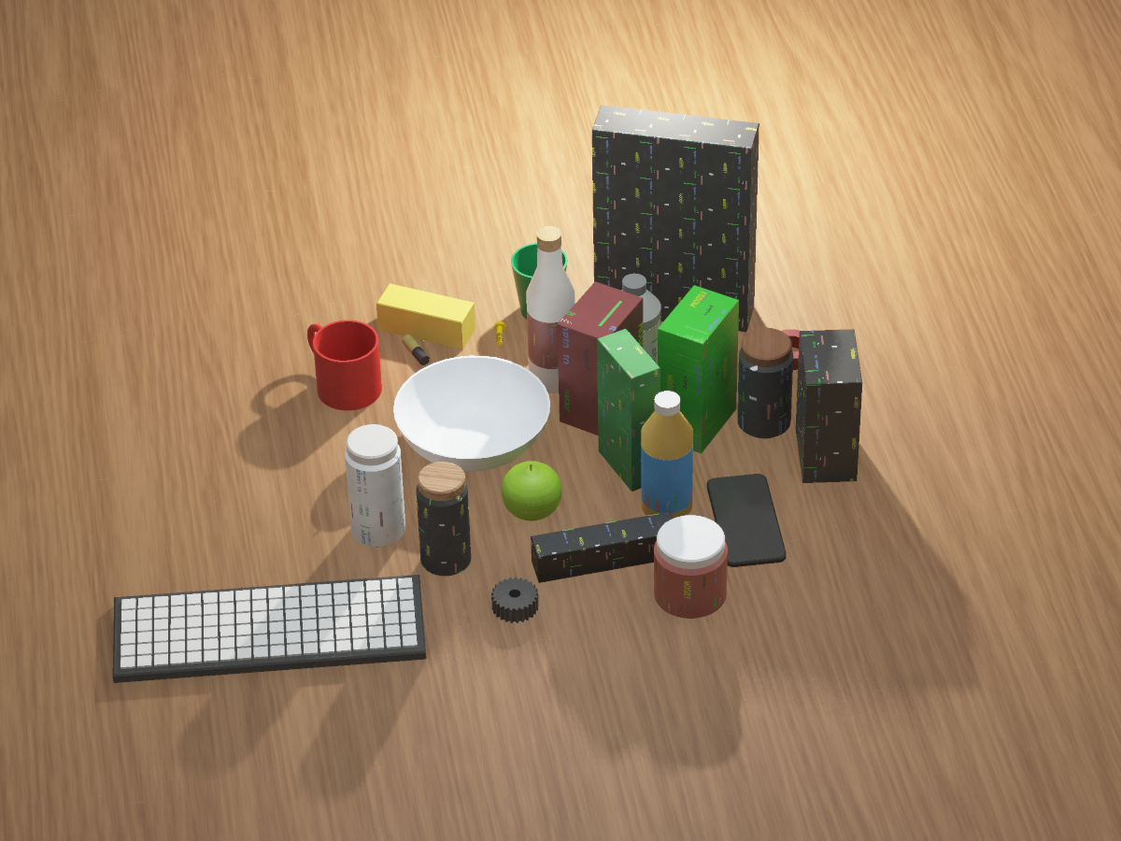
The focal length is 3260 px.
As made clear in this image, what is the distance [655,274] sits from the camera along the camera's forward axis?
162.94 inches

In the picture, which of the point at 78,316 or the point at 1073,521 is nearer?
the point at 1073,521

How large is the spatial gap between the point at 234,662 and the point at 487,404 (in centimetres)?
52.6

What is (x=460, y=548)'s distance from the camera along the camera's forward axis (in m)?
3.814

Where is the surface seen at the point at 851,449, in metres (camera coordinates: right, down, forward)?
(0.350, 0.035, 3.919)

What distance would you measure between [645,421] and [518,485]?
6.65 inches

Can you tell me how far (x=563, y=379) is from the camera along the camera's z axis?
399.5 cm

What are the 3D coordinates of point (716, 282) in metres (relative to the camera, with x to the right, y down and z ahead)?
(0.197, -0.175, 4.126)

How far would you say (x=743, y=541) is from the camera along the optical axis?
3867mm

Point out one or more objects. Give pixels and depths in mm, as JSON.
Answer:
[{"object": "phone", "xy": [746, 520], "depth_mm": 3895}]

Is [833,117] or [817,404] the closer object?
[817,404]

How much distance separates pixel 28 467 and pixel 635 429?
75.4 centimetres

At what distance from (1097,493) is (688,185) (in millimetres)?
628

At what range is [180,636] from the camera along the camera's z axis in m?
3.752

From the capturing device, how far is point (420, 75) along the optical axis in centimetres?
460.7

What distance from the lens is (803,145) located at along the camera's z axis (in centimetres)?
446.7

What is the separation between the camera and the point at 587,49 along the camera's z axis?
4.646 meters

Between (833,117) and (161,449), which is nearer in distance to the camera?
(161,449)
